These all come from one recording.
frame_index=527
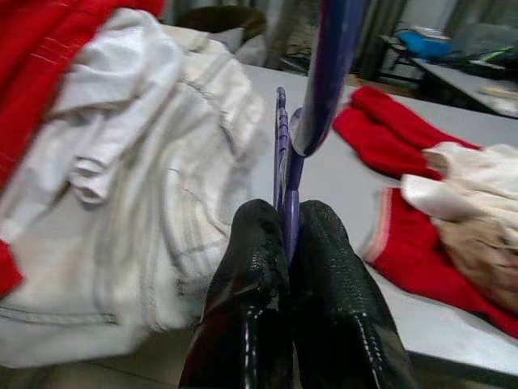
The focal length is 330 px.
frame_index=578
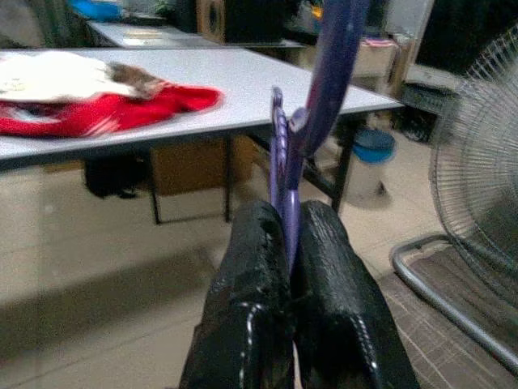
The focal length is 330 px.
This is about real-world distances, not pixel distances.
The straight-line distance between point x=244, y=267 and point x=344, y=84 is 3.8 cm.
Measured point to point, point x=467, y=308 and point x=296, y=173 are 64.8 cm apart.
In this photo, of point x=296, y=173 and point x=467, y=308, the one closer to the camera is point x=296, y=173.
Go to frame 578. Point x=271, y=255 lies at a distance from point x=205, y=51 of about 104.9 cm.
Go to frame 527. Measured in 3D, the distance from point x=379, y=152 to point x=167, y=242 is 33.1 cm.
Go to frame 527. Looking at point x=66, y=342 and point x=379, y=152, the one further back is point x=379, y=152.
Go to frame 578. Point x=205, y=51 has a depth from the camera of 100.5 cm.
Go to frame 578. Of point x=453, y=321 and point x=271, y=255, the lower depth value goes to point x=271, y=255.
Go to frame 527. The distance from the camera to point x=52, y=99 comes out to 22.4 cm.
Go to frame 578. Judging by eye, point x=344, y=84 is 5.4 cm from the camera.
